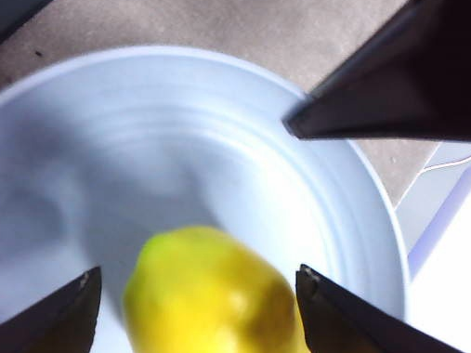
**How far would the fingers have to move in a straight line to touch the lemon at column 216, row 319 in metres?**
0.015 m

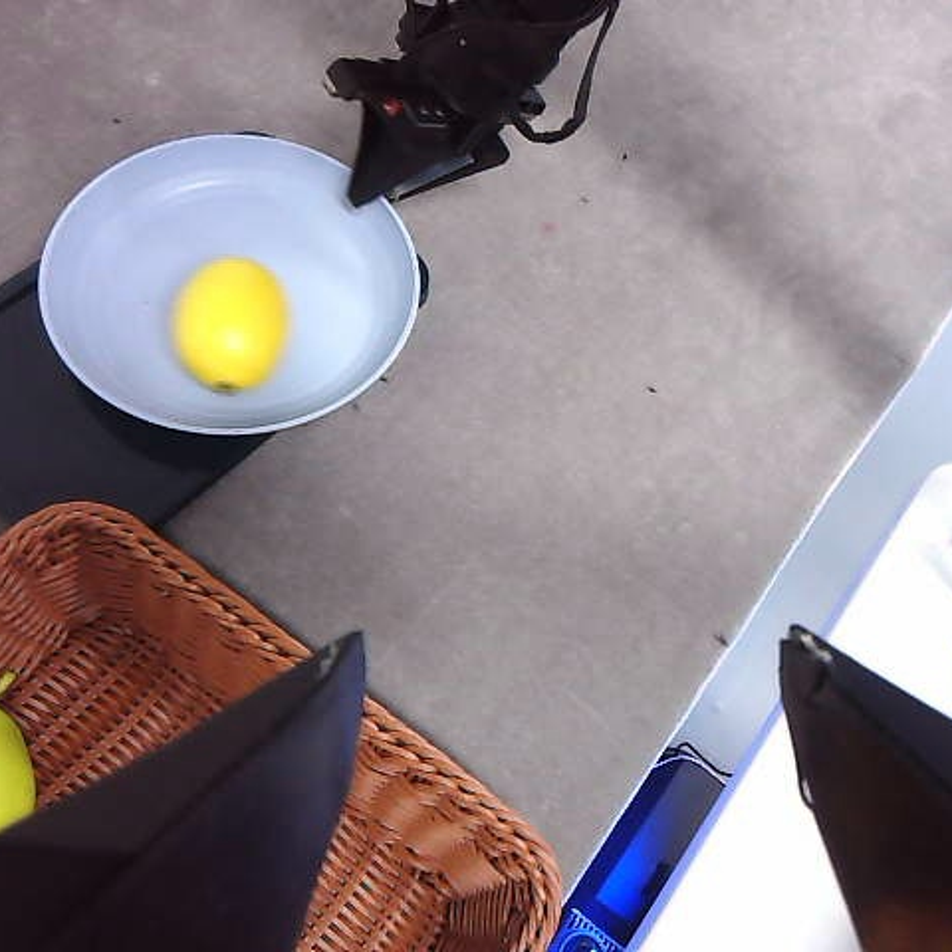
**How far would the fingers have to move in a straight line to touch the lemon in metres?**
0.418 m

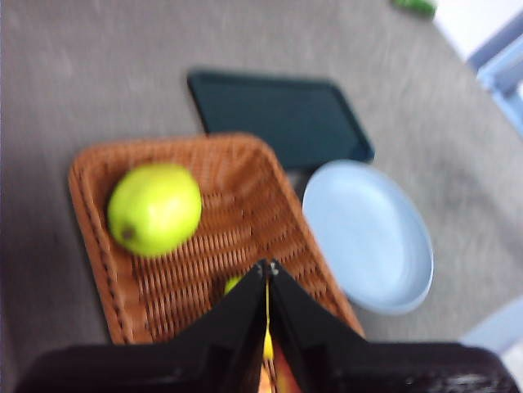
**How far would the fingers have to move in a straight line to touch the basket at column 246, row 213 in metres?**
0.274 m

